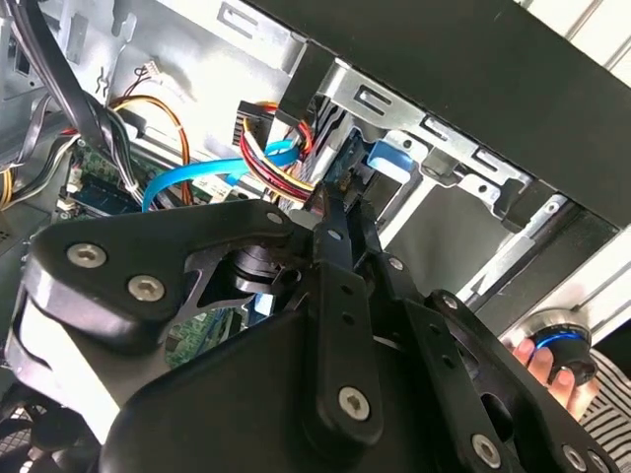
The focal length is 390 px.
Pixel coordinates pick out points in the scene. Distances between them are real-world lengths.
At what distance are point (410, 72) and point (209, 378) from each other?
99 mm

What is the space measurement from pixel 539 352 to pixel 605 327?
0.314 ft

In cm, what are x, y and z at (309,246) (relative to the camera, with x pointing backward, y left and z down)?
(-11.8, 0.1, 0.4)

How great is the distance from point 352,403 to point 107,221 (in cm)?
5.9

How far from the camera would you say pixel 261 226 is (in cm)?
10.8

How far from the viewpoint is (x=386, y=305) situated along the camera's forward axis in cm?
10.7

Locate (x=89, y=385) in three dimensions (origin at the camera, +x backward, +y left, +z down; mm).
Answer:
(-62, 36, 24)

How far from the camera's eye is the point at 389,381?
0.264ft

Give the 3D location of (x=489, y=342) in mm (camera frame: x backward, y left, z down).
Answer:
(-106, -48, 29)

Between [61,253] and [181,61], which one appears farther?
[181,61]

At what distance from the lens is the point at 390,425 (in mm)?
70

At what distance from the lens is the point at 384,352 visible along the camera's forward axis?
8.9cm

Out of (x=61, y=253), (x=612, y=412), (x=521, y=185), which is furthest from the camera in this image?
(x=612, y=412)

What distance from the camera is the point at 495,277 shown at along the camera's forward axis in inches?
6.31

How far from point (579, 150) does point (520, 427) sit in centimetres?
9.0

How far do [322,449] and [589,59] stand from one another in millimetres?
128

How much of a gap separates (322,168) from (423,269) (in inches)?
4.78

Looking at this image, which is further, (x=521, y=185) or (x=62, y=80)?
(x=62, y=80)

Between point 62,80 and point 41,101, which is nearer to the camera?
point 62,80

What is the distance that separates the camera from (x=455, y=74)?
115mm

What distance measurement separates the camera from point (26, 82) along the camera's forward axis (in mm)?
207

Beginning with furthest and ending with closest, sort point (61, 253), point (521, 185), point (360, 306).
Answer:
point (521, 185) → point (360, 306) → point (61, 253)

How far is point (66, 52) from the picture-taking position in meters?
0.220
